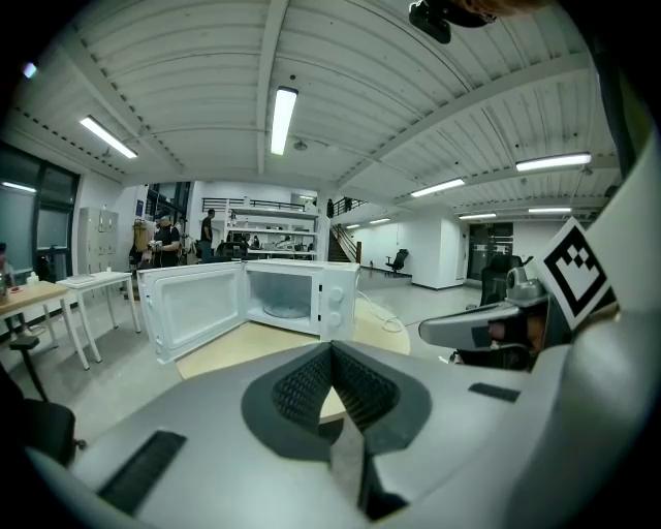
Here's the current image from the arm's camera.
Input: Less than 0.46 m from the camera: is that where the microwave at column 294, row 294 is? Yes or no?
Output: No
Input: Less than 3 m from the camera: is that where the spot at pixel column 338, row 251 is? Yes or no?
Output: No
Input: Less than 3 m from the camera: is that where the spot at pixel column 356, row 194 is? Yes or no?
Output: No
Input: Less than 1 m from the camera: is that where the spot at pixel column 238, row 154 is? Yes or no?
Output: No
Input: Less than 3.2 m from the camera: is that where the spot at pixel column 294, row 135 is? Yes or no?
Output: Yes
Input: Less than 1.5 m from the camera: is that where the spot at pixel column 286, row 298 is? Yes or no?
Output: Yes
